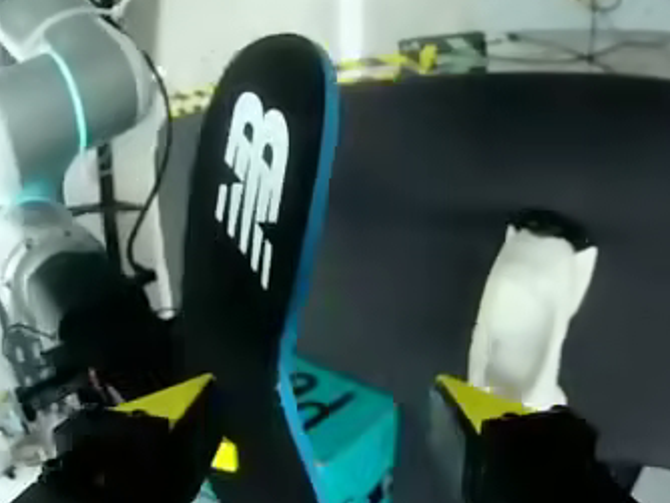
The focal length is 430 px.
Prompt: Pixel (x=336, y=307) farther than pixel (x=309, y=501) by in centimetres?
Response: Depth difference is 42.8 centimetres.

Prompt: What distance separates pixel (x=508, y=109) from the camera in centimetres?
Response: I'd say 37.1 centimetres.

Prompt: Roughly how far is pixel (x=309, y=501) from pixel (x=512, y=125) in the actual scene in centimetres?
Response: Around 36.4 centimetres.

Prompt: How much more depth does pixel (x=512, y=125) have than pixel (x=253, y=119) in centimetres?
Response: About 24.5 centimetres further away.

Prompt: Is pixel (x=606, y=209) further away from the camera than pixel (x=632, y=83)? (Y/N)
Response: Y.

